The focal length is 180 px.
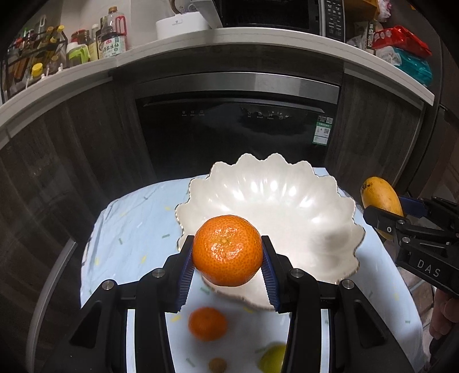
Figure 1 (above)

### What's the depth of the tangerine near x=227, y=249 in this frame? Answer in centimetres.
8.8

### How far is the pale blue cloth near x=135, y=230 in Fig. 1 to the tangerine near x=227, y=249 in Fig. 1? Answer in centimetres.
27.1

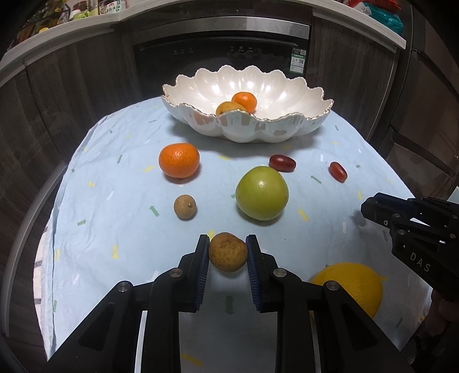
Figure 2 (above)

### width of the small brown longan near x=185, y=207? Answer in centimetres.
2.2

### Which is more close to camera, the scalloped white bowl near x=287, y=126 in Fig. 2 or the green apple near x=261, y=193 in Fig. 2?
green apple

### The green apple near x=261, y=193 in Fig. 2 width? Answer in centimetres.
4.5

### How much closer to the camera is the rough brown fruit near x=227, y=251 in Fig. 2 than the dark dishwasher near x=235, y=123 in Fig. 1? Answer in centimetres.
35.3

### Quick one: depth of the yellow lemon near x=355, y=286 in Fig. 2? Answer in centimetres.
7.8

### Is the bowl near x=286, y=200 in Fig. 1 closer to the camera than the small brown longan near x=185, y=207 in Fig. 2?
No

